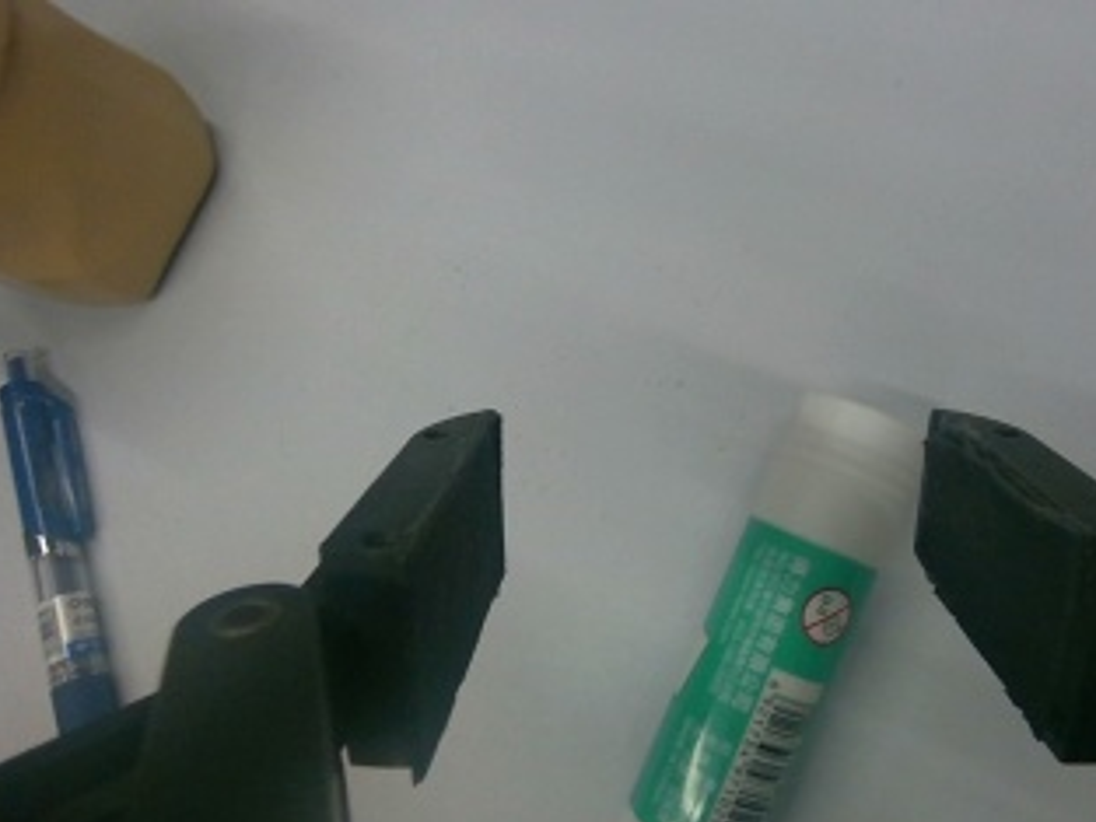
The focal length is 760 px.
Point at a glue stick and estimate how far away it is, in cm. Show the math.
Location: (842, 480)
Edges: (711, 609), (834, 660)
Size in pixels = sqrt((834 - 711)^2 + (660 - 609)^2) = 133 px
True size ≈ 2.2 cm
Depth = focal length * true size / size in pixels = 760 * 2.2 / 133 = 12.6 cm
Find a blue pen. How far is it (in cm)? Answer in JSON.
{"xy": [43, 431], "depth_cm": 20.6}
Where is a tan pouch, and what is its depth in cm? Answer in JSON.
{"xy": [57, 148], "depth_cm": 17.0}
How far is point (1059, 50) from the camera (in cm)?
15.2
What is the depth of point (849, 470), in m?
0.127
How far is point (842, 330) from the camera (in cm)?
15.6
